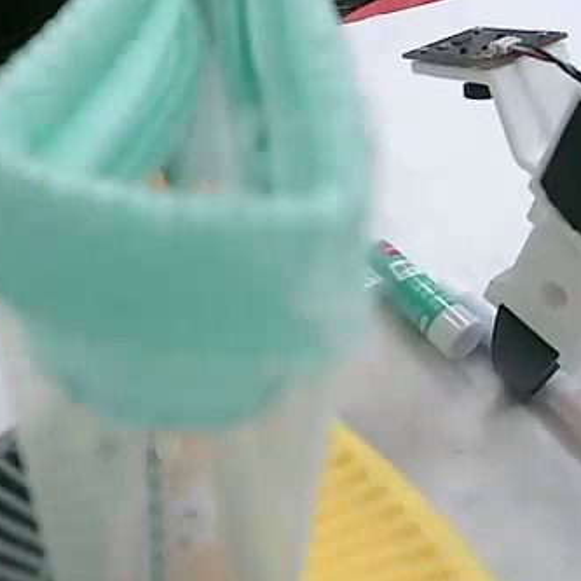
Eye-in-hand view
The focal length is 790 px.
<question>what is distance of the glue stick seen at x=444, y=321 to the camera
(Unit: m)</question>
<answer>I'd estimate 0.324 meters.</answer>
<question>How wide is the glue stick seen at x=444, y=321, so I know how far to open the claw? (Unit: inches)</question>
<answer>I'd estimate 0.8 inches.</answer>
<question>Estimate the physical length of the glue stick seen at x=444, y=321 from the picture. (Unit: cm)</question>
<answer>Somewhere around 5.9 centimeters.</answer>
